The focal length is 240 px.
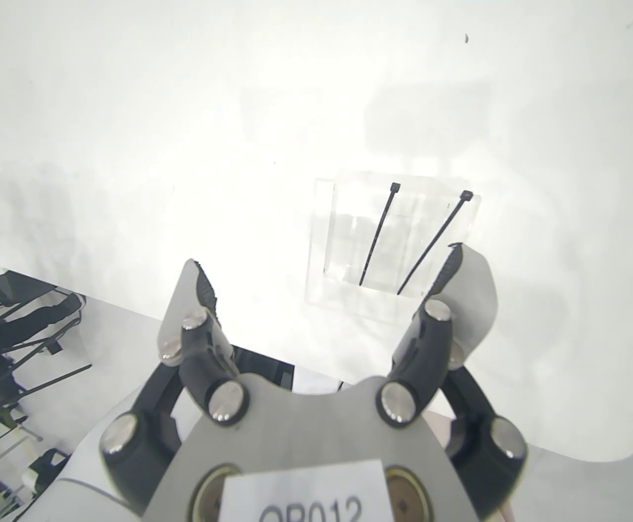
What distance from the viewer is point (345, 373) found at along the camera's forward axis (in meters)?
0.233

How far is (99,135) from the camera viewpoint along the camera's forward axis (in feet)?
0.756

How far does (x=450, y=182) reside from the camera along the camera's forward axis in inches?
6.06

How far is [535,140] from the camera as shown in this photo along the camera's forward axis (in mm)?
134

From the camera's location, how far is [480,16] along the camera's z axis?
12.5cm

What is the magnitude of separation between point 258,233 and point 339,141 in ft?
0.350

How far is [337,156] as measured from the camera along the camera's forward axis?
0.557 feet

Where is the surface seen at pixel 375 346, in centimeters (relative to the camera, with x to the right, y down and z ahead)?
(5.2, 9.3, 21.0)

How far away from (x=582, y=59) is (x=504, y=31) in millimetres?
43

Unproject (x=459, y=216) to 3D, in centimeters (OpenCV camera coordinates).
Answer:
(9.8, -2.3, 15.9)

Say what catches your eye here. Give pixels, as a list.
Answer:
- clear holder (320, 239)

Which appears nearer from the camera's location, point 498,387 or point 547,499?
point 498,387

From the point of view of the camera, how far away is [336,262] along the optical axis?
196 mm

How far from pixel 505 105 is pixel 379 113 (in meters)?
0.072

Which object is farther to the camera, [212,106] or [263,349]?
[263,349]

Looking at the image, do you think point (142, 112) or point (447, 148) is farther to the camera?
point (142, 112)

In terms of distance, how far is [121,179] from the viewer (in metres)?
0.240

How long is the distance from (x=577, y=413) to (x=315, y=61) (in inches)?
13.23
